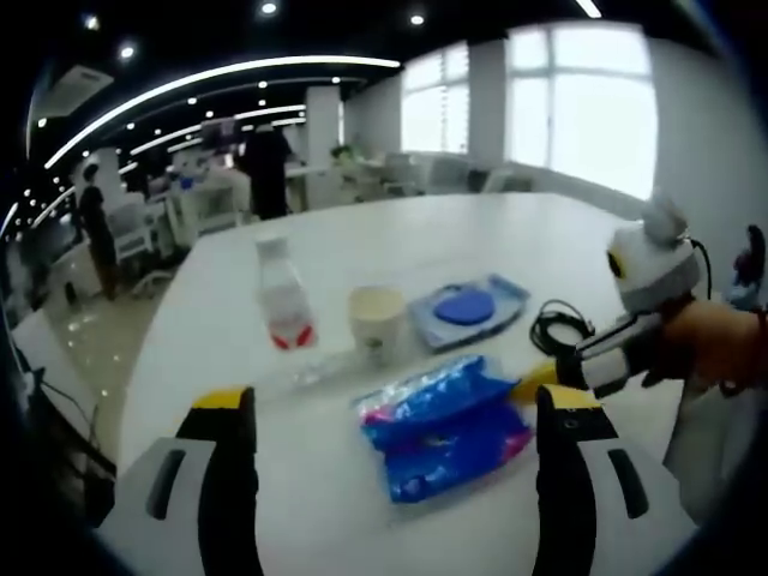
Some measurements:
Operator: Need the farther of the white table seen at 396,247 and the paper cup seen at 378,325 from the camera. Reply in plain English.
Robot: Comparing how far the white table seen at 396,247 and the paper cup seen at 378,325 are from the camera, the farther is the white table.
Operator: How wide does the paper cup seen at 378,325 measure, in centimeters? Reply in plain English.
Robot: The width of the paper cup seen at 378,325 is 5.6cm.
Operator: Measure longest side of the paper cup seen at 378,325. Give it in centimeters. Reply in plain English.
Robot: Physically, the paper cup seen at 378,325 is about 8.8cm in length.
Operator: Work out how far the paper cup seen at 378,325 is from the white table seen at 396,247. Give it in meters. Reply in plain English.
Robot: The distance separating the paper cup seen at 378,325 and the white table seen at 396,247 is roughly 0.381m.
